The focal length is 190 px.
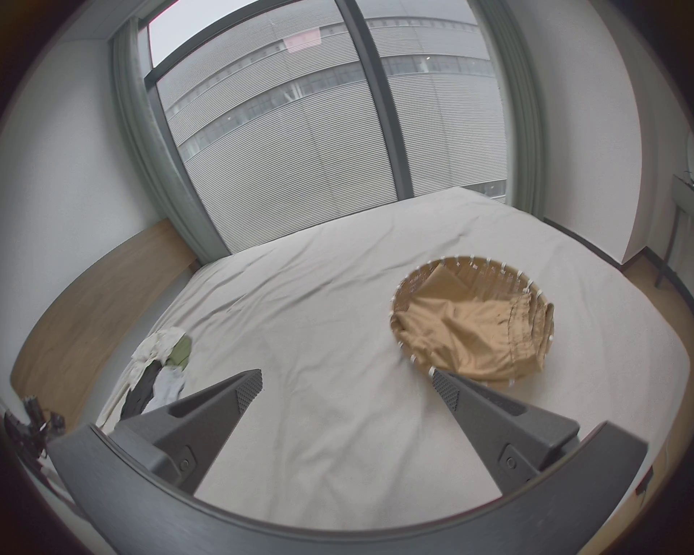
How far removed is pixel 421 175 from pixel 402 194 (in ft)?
0.57

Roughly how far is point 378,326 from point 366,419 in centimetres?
18.9

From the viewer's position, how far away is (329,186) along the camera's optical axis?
45.86 inches

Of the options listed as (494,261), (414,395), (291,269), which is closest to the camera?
(414,395)

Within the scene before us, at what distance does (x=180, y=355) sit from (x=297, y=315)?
449 mm

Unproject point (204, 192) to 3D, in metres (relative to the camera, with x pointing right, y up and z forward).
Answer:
(-1.033, 0.625, 1.082)

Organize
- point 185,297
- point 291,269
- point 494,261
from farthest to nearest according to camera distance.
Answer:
point 185,297 → point 291,269 → point 494,261

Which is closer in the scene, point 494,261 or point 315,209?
point 494,261

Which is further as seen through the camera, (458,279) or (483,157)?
(483,157)

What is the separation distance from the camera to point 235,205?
3.824 ft

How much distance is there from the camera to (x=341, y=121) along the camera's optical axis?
940 mm

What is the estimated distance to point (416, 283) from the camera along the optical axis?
376mm

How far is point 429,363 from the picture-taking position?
8.80 inches

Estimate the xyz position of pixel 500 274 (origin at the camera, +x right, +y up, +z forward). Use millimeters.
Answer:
(308, 9, 308)

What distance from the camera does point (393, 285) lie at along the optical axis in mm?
484

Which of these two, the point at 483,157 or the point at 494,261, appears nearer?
the point at 494,261

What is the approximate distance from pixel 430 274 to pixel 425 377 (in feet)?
0.69

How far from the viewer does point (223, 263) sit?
1142mm

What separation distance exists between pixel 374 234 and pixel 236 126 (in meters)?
1.13

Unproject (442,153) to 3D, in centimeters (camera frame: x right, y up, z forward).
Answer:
(60.6, 79.1, 96.5)

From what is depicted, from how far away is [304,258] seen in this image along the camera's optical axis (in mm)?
784

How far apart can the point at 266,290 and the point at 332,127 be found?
3.413ft

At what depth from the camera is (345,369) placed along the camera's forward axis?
0.34 m
